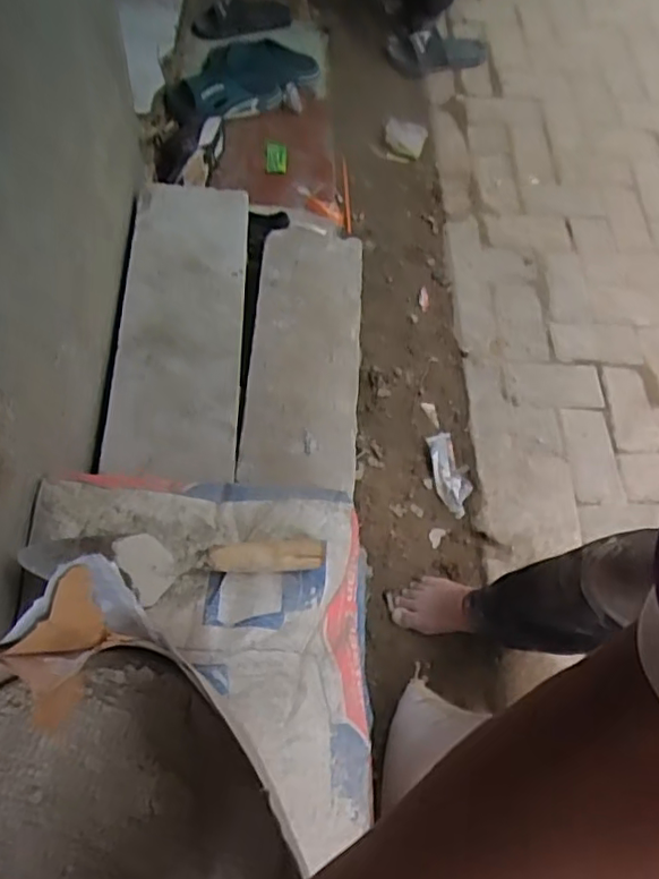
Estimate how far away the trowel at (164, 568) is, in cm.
73.9
